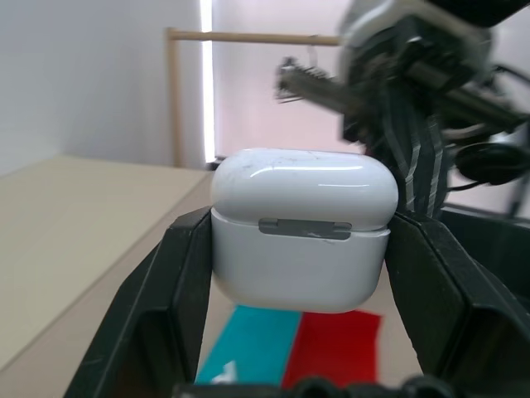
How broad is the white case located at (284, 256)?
4.8 centimeters
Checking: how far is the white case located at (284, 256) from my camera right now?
8.8 centimeters
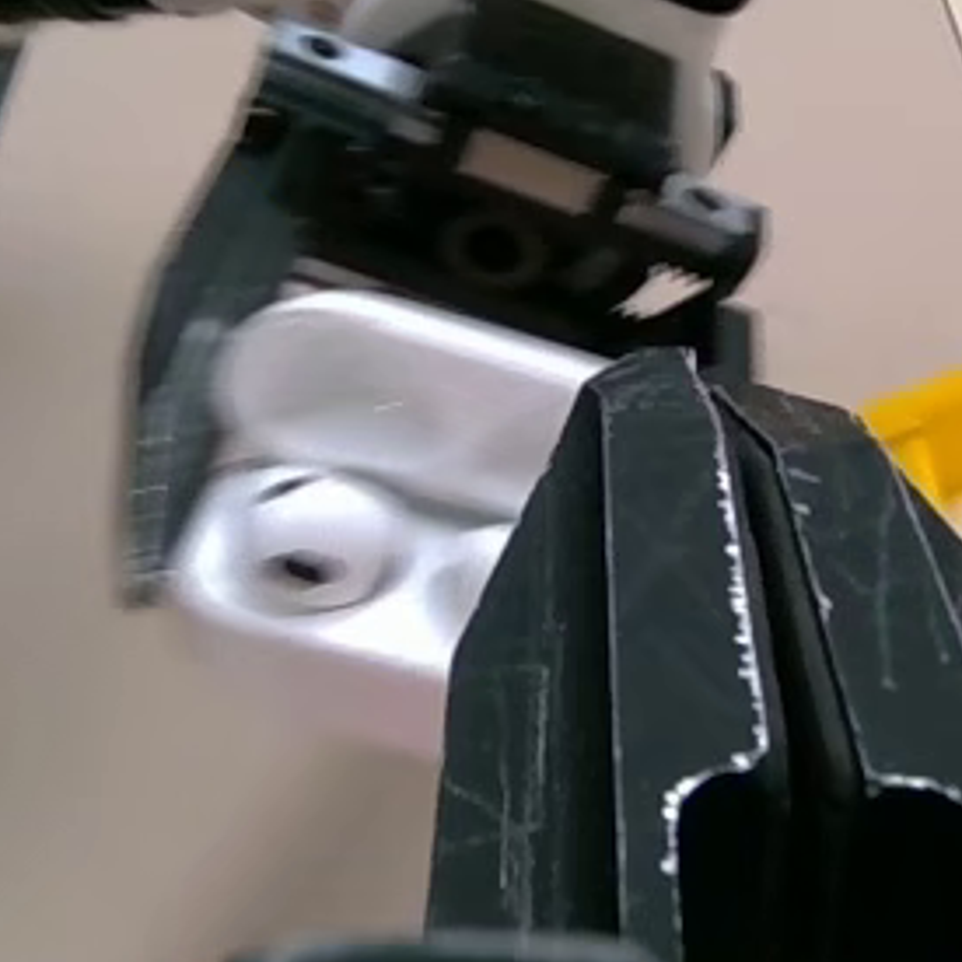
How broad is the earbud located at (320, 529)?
1.6 centimeters
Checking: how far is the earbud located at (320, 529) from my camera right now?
14.2 centimeters
